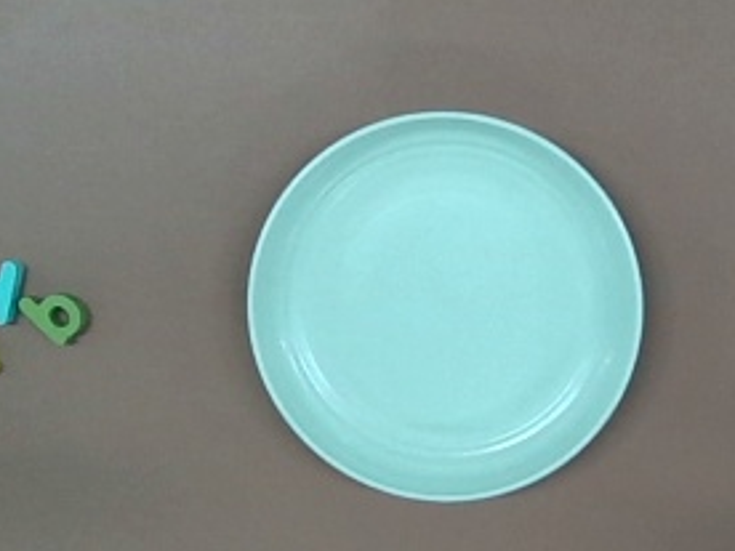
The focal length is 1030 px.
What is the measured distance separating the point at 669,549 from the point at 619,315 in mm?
136

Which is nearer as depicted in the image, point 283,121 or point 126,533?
point 283,121

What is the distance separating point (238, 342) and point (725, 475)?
269 mm

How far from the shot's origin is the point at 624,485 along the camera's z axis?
538 mm

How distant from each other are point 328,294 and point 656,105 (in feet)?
0.64

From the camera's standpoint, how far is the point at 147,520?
585mm

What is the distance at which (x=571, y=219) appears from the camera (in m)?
0.52

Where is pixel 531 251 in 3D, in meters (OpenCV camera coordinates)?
(0.085, -0.012, 0.525)

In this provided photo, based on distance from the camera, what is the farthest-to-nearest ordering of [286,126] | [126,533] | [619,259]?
[126,533]
[286,126]
[619,259]

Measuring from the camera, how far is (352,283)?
54.2 cm

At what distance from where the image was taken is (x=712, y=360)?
521mm

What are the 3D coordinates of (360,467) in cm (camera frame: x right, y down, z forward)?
(-0.2, 10.0, 54.0)

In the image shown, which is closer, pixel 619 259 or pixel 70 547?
pixel 619 259

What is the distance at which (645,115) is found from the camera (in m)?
0.51

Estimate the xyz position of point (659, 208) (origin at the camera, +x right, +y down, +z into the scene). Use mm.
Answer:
(149, -34, 516)

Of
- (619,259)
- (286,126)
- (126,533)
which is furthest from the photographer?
(126,533)

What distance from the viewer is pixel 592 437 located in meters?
0.51

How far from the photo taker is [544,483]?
544 mm

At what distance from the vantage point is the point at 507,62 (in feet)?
1.70

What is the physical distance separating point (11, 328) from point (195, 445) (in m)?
0.12

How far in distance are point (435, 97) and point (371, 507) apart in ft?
0.73

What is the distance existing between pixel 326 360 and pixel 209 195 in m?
0.11
